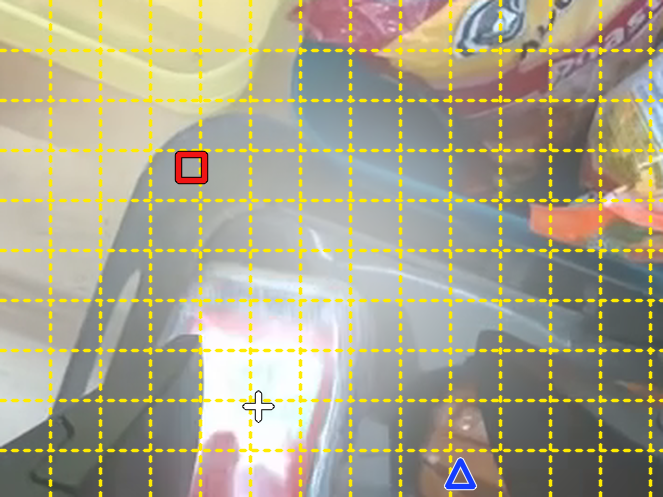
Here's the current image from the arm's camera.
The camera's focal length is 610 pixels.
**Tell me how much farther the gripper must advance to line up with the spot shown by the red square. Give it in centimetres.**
10.7

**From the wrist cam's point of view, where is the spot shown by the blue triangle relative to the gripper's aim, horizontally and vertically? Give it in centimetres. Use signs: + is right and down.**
(+3.9, +6.8)

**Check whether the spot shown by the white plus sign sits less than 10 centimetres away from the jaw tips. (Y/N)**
Y

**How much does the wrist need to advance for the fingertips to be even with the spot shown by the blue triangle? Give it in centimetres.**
5.4

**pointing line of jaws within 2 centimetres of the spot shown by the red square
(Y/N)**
N

